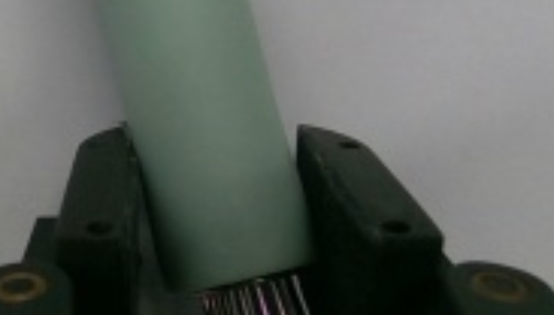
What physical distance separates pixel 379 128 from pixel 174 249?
55 millimetres

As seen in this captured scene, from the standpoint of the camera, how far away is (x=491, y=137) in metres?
0.133

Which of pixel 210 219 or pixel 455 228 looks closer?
pixel 210 219

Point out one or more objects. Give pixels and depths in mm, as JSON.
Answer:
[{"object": "green handle", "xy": [195, 56], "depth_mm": 83}]

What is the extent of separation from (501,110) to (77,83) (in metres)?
0.080

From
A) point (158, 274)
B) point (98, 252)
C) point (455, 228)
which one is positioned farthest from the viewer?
point (455, 228)

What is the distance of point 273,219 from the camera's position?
8.6cm

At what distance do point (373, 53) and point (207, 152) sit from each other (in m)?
0.056

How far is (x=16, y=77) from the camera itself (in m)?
0.109

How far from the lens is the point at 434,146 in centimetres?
13.0

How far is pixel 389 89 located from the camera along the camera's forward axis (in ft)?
0.422

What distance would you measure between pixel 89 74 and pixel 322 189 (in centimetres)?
5.0

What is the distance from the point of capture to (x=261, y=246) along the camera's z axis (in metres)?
0.084

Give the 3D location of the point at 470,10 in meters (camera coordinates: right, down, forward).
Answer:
(0.036, -0.028, 0.136)

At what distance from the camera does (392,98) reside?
0.129 meters

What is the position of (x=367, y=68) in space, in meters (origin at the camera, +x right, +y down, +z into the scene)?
(0.016, -0.017, 0.128)

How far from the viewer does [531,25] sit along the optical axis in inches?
5.46

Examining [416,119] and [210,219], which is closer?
[210,219]
